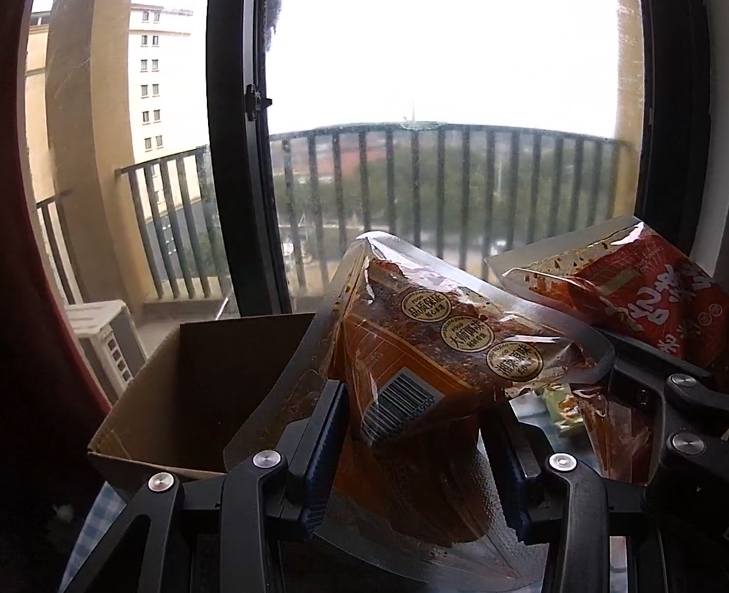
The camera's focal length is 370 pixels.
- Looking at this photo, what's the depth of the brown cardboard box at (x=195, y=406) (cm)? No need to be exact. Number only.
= 35
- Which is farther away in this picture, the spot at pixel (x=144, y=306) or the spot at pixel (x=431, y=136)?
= spot at pixel (x=144, y=306)
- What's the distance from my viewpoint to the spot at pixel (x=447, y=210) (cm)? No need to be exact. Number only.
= 64
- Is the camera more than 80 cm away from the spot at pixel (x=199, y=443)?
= Nope.
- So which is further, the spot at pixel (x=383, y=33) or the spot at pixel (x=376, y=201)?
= spot at pixel (x=376, y=201)
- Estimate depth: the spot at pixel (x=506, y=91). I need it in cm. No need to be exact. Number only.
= 52
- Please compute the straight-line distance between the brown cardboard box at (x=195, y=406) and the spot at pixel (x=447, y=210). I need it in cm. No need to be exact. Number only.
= 52
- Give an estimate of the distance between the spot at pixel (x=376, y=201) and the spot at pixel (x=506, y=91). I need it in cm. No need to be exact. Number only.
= 30
